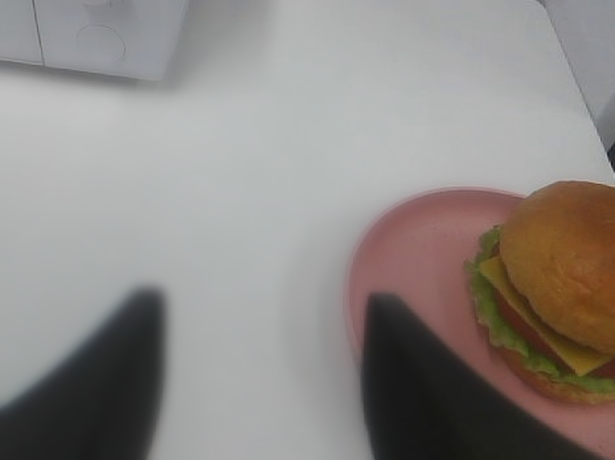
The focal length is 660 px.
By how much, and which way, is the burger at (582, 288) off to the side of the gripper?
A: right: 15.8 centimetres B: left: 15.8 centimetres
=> A
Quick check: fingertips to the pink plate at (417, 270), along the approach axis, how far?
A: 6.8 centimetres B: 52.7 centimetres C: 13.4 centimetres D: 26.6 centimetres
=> D
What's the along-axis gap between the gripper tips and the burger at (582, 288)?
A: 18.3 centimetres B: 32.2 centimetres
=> A
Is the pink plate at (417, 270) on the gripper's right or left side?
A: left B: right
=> B
